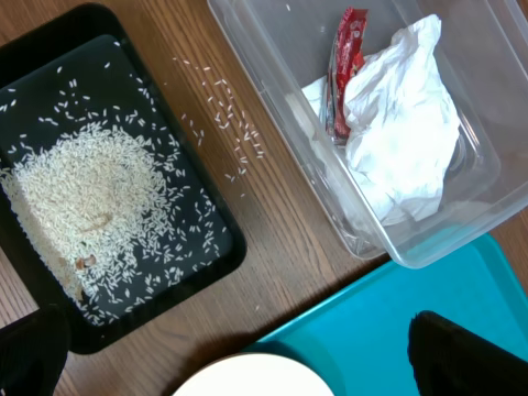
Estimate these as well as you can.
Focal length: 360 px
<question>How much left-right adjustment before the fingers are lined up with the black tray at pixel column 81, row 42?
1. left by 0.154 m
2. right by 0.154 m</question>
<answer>1</answer>
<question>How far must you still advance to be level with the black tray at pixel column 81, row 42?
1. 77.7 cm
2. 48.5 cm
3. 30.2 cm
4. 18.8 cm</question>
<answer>3</answer>
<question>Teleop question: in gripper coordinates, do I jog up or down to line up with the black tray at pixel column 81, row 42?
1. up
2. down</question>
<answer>1</answer>
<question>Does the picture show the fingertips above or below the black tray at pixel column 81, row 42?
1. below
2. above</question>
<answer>1</answer>
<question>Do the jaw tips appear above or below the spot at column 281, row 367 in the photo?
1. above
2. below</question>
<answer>1</answer>
